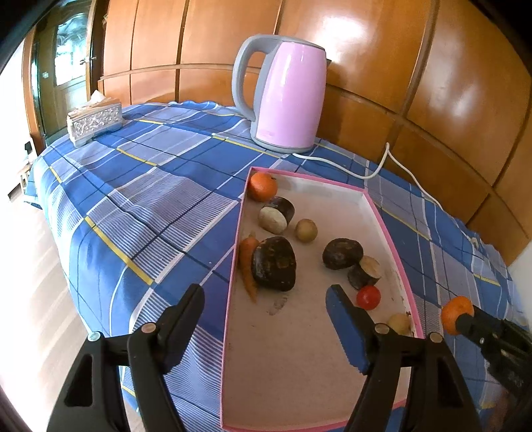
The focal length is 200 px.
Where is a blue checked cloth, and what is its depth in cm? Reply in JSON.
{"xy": [133, 186], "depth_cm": 26.6}
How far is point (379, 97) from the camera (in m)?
0.379
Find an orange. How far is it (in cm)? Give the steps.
Location: (263, 186)
Edges: (247, 184), (277, 189)
Span in pixels = √((277 - 247)² + (189 - 184)²) = 30 px
Actual span ≈ 3.9 cm
Depth = focal length · actual span / span in pixels = 200 · 3.9 / 30 = 26.0 cm
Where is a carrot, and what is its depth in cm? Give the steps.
Location: (248, 266)
Edges: (246, 291), (248, 236)
Span in pixels = √((248 - 246)² + (291 - 236)²) = 55 px
Actual span ≈ 5.4 cm
Depth = focal length · actual span / span in pixels = 200 · 5.4 / 55 = 19.6 cm
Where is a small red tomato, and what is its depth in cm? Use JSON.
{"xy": [368, 297], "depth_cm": 17.7}
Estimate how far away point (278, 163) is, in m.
0.365
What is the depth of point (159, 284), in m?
0.174
